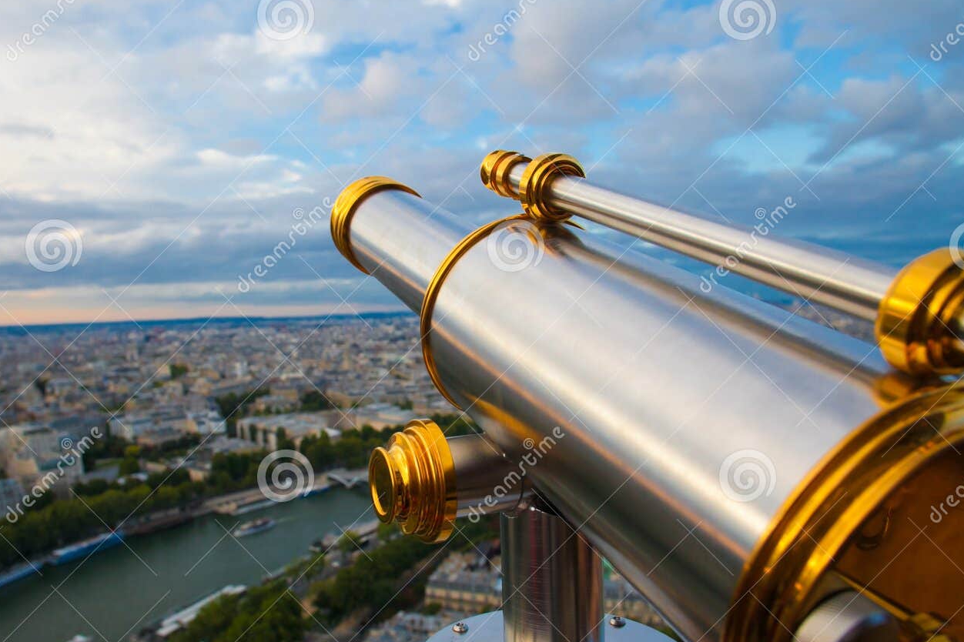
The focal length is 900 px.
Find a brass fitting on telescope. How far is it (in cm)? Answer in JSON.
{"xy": [441, 481], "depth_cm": 78.5}
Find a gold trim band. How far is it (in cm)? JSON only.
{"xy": [433, 294], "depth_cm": 87.4}
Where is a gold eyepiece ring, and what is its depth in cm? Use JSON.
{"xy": [353, 204], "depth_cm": 112.0}
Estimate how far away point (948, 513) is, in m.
0.47
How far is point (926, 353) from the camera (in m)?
0.46
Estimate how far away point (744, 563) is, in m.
0.46
